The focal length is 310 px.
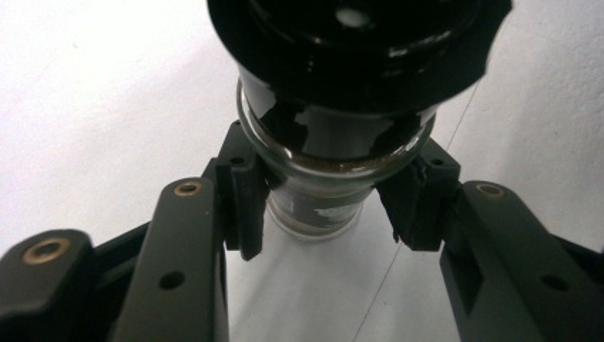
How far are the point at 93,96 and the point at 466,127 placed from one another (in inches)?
7.40

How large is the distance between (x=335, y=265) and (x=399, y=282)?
0.027 meters

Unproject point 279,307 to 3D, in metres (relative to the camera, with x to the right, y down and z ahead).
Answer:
(-0.009, 0.053, 0.121)

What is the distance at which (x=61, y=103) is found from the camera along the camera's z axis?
0.500ft

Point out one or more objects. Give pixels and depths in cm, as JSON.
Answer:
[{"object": "broad glossy black cap", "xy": [356, 43], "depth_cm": 3.1}]

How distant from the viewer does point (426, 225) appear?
0.064 meters

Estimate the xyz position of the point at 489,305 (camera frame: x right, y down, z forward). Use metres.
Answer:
(0.024, 0.017, 0.039)

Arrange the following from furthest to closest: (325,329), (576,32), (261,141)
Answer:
(576,32)
(325,329)
(261,141)

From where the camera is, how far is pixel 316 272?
0.127 m

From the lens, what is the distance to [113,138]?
14.6 centimetres

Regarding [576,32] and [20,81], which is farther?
[576,32]

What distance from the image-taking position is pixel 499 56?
0.564 feet

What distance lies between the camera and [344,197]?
0.216 feet

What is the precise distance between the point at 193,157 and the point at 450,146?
12.3 centimetres

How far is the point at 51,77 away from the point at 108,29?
4.0cm

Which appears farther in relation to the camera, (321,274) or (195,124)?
(195,124)

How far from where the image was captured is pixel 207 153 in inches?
5.70

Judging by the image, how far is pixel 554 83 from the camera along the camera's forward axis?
0.166 m
